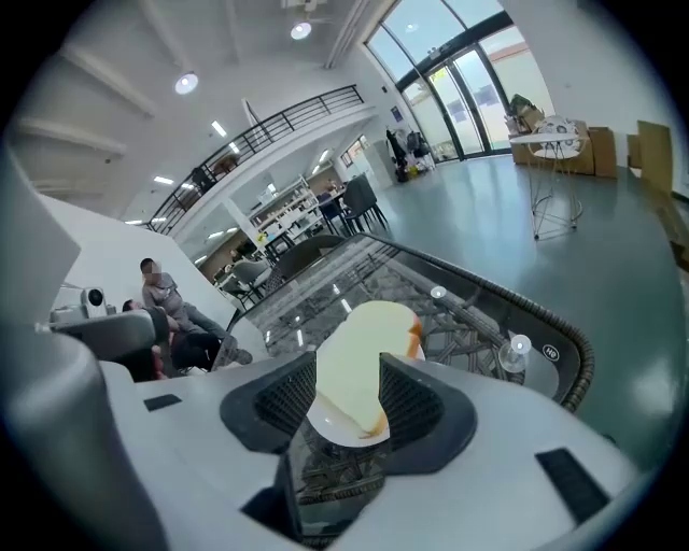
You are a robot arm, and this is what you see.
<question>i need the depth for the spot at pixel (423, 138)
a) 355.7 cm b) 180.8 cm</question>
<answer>a</answer>
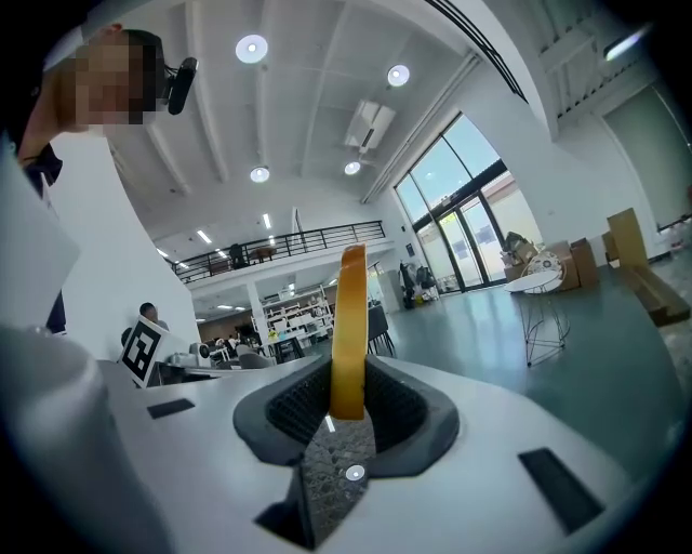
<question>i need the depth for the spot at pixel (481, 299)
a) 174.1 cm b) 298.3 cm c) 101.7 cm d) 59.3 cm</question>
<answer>b</answer>
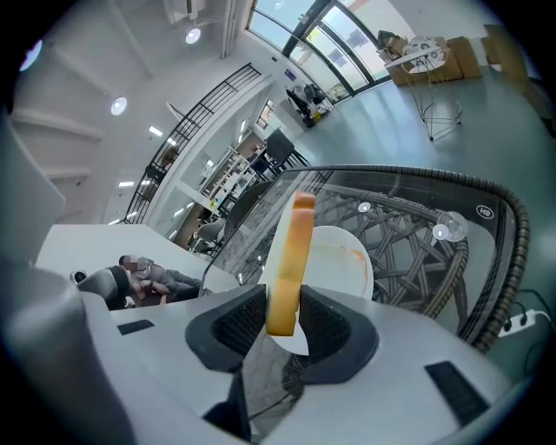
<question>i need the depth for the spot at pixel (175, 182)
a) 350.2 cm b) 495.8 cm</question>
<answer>a</answer>
